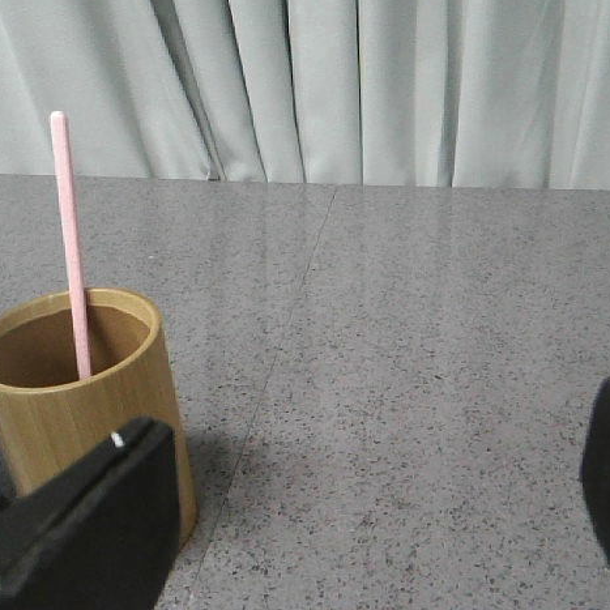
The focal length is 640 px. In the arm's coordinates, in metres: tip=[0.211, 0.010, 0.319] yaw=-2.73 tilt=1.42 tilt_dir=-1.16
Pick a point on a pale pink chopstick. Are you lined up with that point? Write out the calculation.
Pale pink chopstick: at (63, 167)
Where the gripper would land if lowered vertically: below the picture
Error right in the picture ~ -0.151 m
Error up in the picture ~ 0.220 m
Picture right, in the arm's axes = (cos(yaw), sin(yaw)) = (cos(-2.73), sin(-2.73)) = (-0.916, -0.400)
Picture up, in the arm's axes = (-sin(yaw), cos(yaw)) = (0.400, -0.916)
Move = error right * picture right + error up * picture up = -0.151 * (-0.916, -0.400) + 0.220 * (0.400, -0.916) = (0.226, -0.141) m
Goal = tip + move = (0.211, 0.010) + (0.226, -0.141) = (0.437, -0.131) m
Length of the move = sqrt(0.226**2 + (-0.141)**2) = 0.266 m
Lined up (within 0.02 m)? 0.266 >= 0.02, so no
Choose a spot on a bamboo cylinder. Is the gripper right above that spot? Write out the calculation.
Bamboo cylinder: at (48, 416)
Where the gripper would land if lowered vertically: below the picture
Error right in the picture ~ -0.138 m
Error up in the picture ~ 0.121 m
Picture right, in the arm's axes = (cos(yaw), sin(yaw)) = (cos(-2.73), sin(-2.73)) = (-0.916, -0.400)
Picture up, in the arm's axes = (-sin(yaw), cos(yaw)) = (0.400, -0.916)
Move = error right * picture right + error up * picture up = -0.138 * (-0.916, -0.400) + 0.121 * (0.400, -0.916) = (0.175, -0.056) m
Goal = tip + move = (0.211, 0.010) + (0.175, -0.056) = (0.386, -0.046) m
Length of the move = sqrt(0.175**2 + (-0.056)**2) = 0.184 m
Lined up (within 0.02 m)? 0.184 >= 0.02, so no
